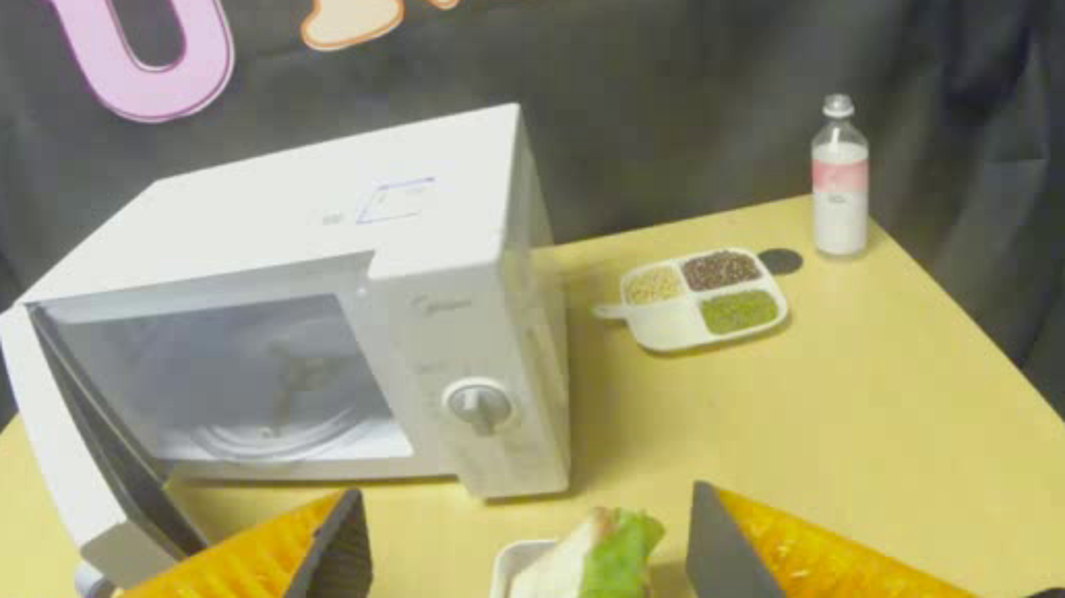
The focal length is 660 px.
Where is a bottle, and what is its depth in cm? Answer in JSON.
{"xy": [838, 143], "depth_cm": 60.2}
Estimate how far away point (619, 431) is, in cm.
52.7
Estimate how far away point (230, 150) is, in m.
0.774
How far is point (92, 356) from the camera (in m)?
0.495
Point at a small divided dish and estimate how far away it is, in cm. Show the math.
Position in the image: (700, 299)
Edge pixels: (608, 318), (776, 284)
Size in the image = √((776 - 608)² + (318 - 284)²) = 171 px
Physical size ≈ 18.0 cm
Depth = focal length · physical size / size in the image = 660 · 18.0 / 171 = 69.5 cm
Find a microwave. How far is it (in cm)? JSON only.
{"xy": [296, 330], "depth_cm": 70.6}
